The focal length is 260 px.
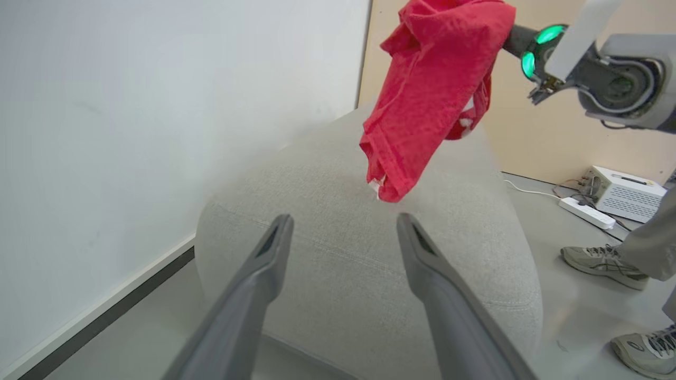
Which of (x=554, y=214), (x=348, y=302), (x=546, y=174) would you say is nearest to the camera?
(x=348, y=302)

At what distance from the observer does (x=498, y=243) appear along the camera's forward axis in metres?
0.373

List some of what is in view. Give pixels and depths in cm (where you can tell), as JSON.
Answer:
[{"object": "power strip", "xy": [587, 211], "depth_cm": 114.4}, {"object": "white box", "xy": [626, 193]}]

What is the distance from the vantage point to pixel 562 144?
1.327 m

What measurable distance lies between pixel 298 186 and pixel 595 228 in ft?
4.533

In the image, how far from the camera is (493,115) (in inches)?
54.64

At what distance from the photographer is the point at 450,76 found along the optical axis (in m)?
0.236

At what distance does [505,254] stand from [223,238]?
1.397ft

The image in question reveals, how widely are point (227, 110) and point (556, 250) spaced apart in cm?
123.7

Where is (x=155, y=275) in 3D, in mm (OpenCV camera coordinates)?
(-441, 180, 604)

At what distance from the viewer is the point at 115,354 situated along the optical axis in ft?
1.586

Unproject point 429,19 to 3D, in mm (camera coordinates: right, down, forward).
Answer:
(79, -157, 217)

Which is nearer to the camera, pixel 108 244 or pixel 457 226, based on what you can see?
pixel 457 226

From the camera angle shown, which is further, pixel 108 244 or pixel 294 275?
pixel 108 244

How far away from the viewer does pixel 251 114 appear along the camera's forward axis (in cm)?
77.2

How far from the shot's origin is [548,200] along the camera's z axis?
1.294 m

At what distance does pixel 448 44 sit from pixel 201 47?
562 millimetres

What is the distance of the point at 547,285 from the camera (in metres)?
0.790
